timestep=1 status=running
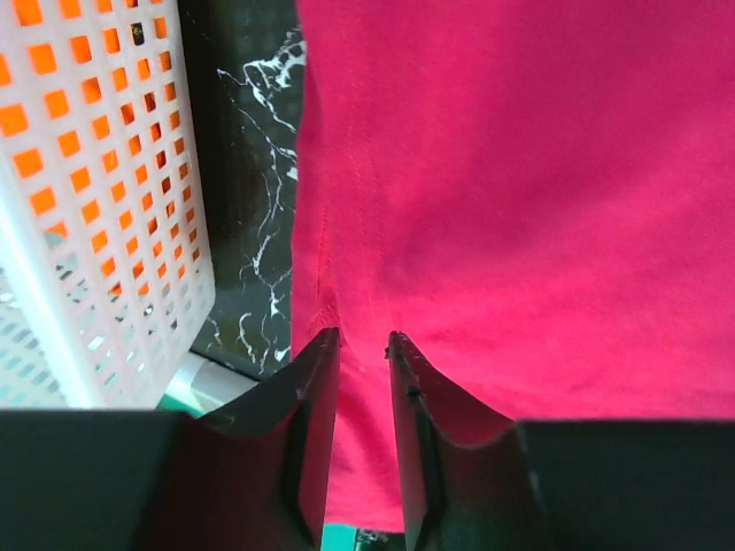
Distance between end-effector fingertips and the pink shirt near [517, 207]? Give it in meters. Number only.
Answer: 0.069
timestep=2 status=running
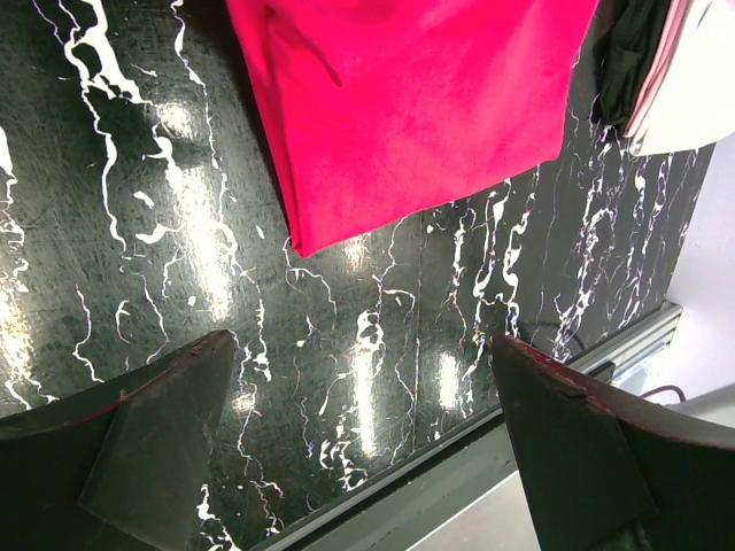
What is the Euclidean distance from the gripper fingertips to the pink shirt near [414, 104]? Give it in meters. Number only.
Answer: 0.175
